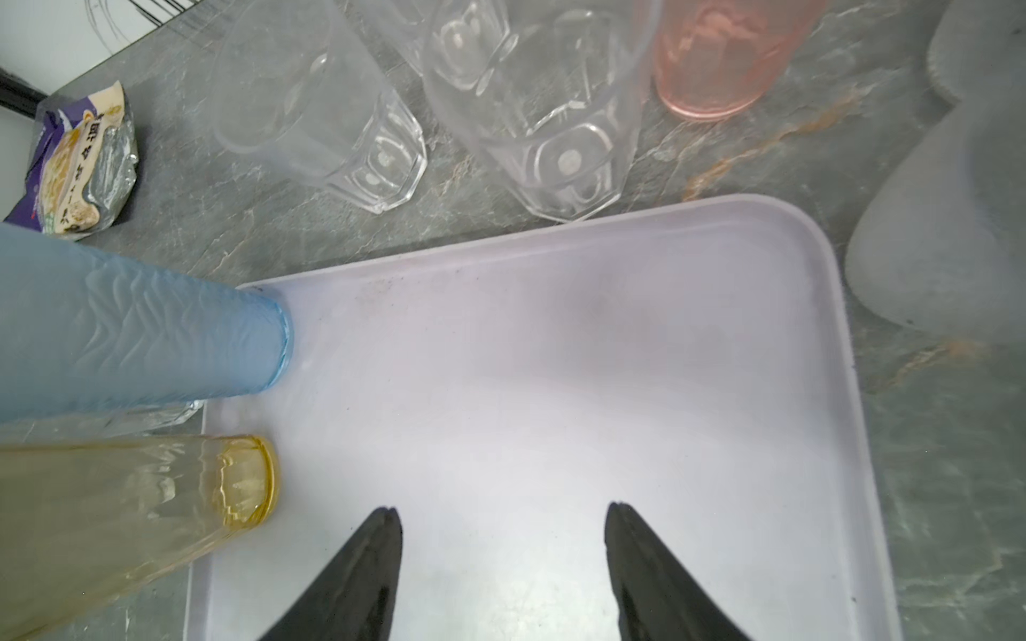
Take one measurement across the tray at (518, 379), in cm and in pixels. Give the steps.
Actual size ≈ 39.1 cm
Opposite edges: (204, 418), (862, 418)
Apparent size = 862 − 204 = 658 px
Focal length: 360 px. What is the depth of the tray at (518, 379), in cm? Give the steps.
Distance from the camera = focal length × actual size ÷ apparent size = 360 × 39.1 ÷ 658 = 21.4 cm
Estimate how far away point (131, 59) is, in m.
0.410
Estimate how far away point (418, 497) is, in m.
0.209
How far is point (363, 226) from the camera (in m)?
0.254
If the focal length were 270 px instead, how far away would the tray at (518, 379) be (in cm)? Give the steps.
Distance from the camera = focal length × actual size ÷ apparent size = 270 × 39.1 ÷ 658 = 16.0 cm
